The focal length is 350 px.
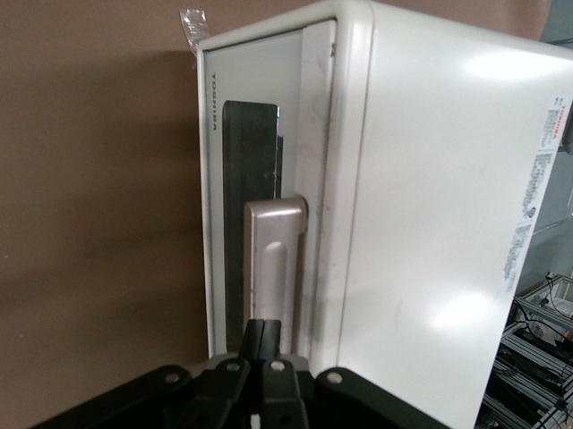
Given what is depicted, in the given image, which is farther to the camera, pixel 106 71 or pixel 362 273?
pixel 106 71

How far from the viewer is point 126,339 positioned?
0.331 metres

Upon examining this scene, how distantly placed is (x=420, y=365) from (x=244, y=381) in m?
0.160

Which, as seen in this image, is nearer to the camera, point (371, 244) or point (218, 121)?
point (371, 244)

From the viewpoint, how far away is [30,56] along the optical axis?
23.6 cm

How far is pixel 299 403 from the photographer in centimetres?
8.3

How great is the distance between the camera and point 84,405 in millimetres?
89

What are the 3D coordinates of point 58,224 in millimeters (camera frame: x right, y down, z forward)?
(-185, 8, 273)

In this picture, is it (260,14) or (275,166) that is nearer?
(275,166)

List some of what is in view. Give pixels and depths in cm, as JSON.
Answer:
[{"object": "white toaster oven", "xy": [448, 197], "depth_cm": 18.5}]

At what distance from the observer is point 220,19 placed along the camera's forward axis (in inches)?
11.61

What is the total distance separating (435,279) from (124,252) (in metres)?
0.256

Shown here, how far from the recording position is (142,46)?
0.886 feet

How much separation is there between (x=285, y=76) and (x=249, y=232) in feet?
0.257

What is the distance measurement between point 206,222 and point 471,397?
10.61 inches

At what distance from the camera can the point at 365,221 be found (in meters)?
0.156

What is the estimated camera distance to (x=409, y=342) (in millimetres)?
207

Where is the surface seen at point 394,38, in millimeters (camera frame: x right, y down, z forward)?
(41, -70, 135)
